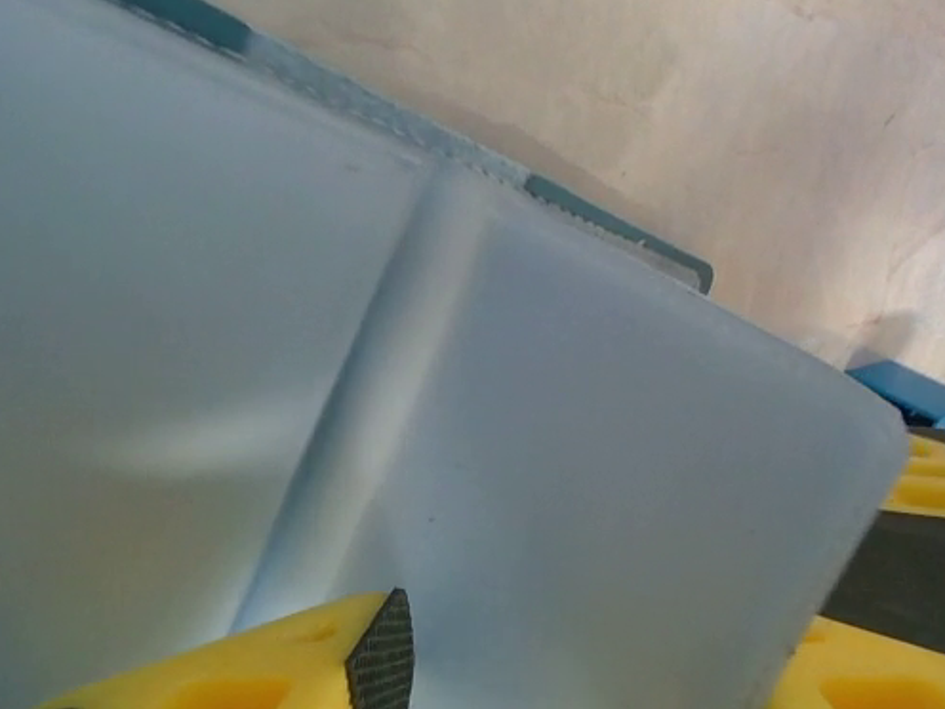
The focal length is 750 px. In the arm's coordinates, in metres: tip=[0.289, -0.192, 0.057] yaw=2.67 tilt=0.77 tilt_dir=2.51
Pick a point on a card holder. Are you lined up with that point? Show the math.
Card holder: at (521, 462)
Going straight down, the gripper lands at: (374, 475)
Error right in the image ≈ -0.001 m
Error up in the image ≈ 0.026 m
Image right, in the arm's axes = (cos(yaw), sin(yaw)) = (cos(2.67), sin(2.67)) = (-0.891, 0.454)
Image up, in the arm's axes = (-sin(yaw), cos(yaw)) = (-0.454, -0.891)
Move = error right × image right + error up × image up = -0.001 × (-0.891, 0.454) + 0.026 × (-0.454, -0.891) = (-0.011, -0.024) m
New position = tip + move = (0.289, -0.192) + (-0.011, -0.024) = (0.278, -0.216) m
Length of the move = √((-0.011)² + (-0.024)²) = 0.026 m
Lined up (within 0.02 m)? 0.026 ≥ 0.02, so no
